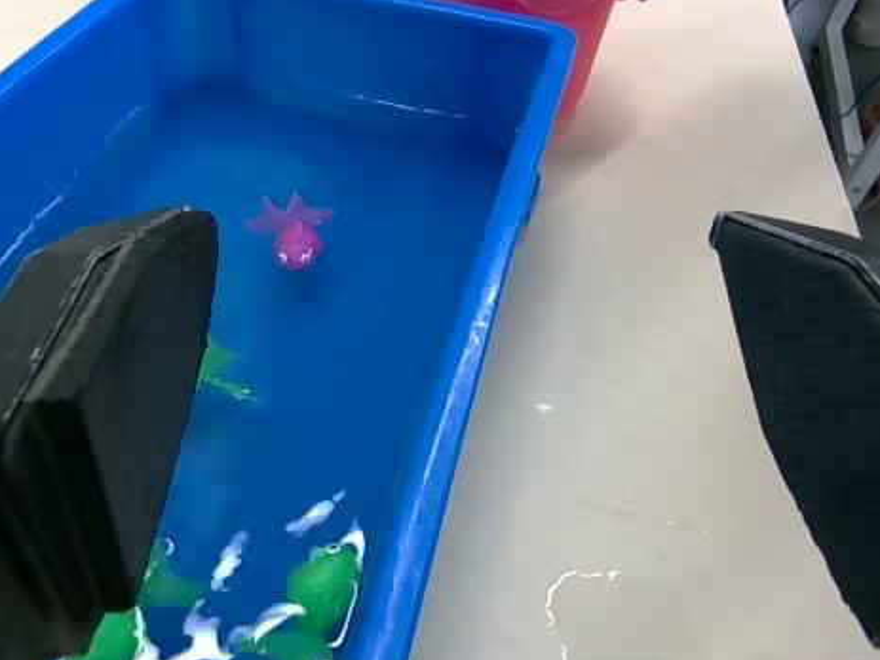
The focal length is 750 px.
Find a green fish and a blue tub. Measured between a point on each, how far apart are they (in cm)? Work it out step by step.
Green fish: at (324, 584), depth ≈ 20.6 cm
Blue tub: at (219, 86), depth ≈ 37.5 cm
Offset across the image ≈ 19.2 cm
Depth offset = 37.5 - 20.6 = 16.9 cm
Distance = sqrt(offset across the image^2 + depth offset^2) = sqrt(19.2^2 + 16.9^2) = 25.6 cm
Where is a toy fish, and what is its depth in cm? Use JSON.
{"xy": [299, 244], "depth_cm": 28.9}
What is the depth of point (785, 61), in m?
0.493
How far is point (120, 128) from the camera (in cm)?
34.0
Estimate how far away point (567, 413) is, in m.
0.280
